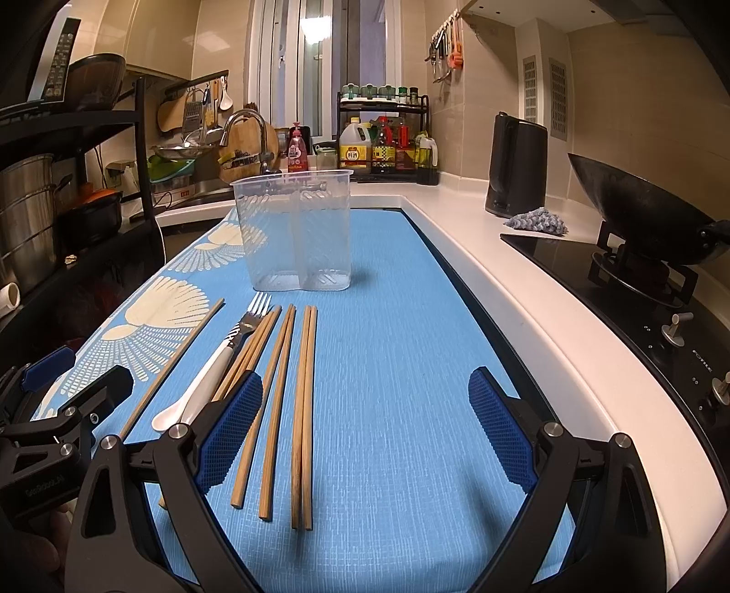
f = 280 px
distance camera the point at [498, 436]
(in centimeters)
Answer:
8.0 centimeters
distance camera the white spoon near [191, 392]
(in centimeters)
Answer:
20.4 centimeters
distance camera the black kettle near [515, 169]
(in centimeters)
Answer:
51.0 centimeters
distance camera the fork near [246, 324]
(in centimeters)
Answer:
30.2 centimeters
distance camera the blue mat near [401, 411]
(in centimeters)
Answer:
20.6 centimeters
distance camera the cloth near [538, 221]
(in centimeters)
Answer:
49.6 centimeters
